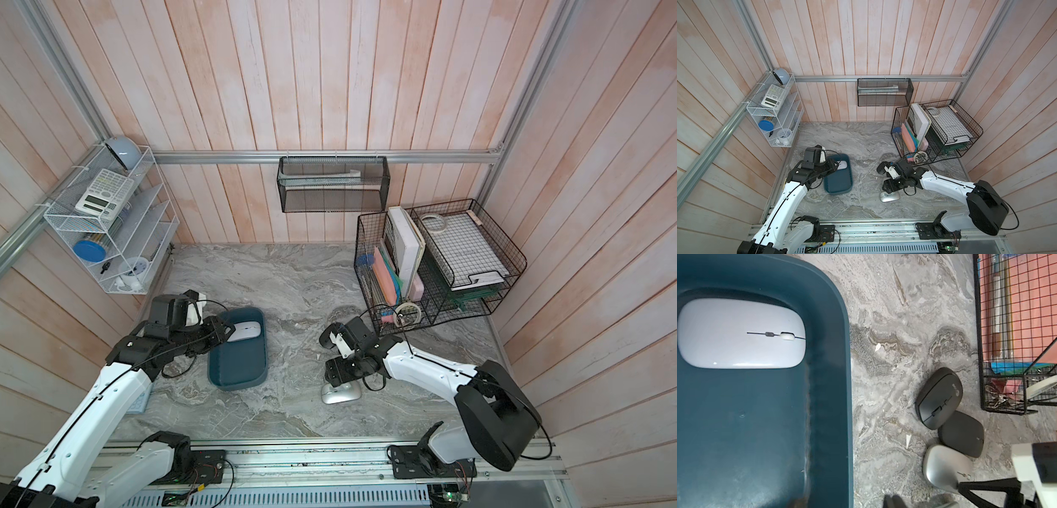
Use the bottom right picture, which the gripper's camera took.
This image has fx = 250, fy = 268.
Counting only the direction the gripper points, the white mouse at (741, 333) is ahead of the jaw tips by 14.3 cm.
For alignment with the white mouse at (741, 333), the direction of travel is left.
